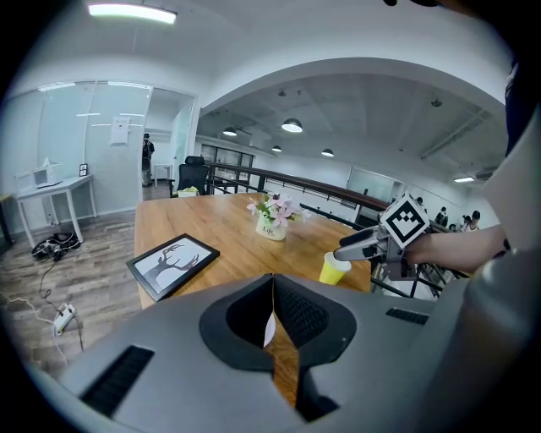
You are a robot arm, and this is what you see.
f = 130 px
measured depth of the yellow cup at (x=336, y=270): 0.284 m.
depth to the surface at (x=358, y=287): 0.311 m.
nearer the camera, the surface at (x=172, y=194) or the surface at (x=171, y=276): The surface at (x=171, y=276).
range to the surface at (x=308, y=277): 0.334 m.
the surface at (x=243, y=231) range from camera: 0.508 m.
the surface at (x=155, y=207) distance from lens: 0.516 m.
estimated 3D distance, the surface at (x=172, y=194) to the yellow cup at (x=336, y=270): 2.133 m.
